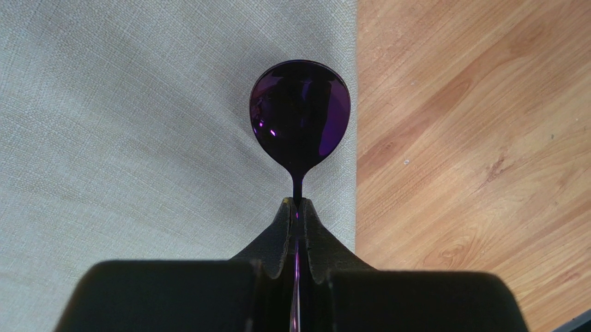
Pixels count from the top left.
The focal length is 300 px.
### Give an estimate of the distance between the point at (217, 43) and the point at (503, 101). (Unit: cm)
15.2 centimetres

### Report the depth value at the point at (109, 240). (Unit: cm)
16.8 centimetres

### i need the depth for the point at (206, 180)
(Unit: cm)
15.9 centimetres

### What is the range offset of the point at (517, 90) behind the point at (135, 78) (cm)?
2.8 centimetres

### From this vantage point, how far off is the point at (503, 101) (cm)?
16.2 centimetres

### Which of the point at (217, 43) and the point at (475, 115) is at the front, depth-wise?
the point at (217, 43)

